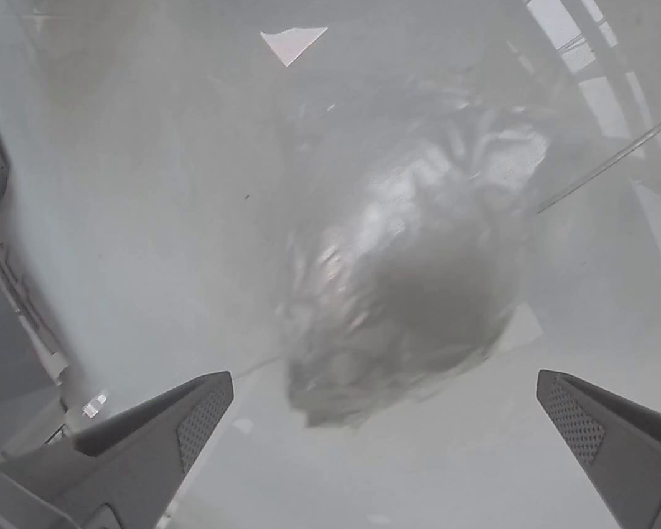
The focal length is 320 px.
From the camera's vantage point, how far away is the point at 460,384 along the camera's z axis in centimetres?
17.8

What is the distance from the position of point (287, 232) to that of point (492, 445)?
20.1cm

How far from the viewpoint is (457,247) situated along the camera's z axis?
0.459 feet

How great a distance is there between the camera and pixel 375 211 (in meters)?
0.146

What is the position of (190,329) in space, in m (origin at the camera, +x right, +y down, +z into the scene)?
(-0.104, 0.049, 0.234)

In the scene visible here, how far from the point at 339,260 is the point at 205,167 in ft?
0.290

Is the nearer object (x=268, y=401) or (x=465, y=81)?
(x=465, y=81)

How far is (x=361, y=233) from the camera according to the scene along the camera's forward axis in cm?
15.3

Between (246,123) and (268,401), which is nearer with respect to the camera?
(246,123)

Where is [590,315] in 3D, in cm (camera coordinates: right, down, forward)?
(13.4, 3.1, 13.6)

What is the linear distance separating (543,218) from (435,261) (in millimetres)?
54

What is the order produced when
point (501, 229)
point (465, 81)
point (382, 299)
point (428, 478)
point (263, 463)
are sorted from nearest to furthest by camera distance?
point (465, 81), point (501, 229), point (382, 299), point (428, 478), point (263, 463)

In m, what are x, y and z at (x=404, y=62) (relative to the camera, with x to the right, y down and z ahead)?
(0.029, -0.081, 0.112)

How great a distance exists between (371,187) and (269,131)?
0.056 metres

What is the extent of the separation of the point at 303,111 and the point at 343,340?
0.410 feet

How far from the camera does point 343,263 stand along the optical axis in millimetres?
164

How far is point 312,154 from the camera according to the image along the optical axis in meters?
0.143

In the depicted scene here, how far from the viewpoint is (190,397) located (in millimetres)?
79

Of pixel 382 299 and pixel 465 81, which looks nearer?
pixel 465 81

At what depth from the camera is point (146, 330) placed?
25.9 cm

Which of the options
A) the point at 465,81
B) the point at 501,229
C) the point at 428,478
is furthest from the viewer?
the point at 428,478

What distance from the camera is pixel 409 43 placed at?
0.108 metres

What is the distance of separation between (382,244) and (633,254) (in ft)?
0.412
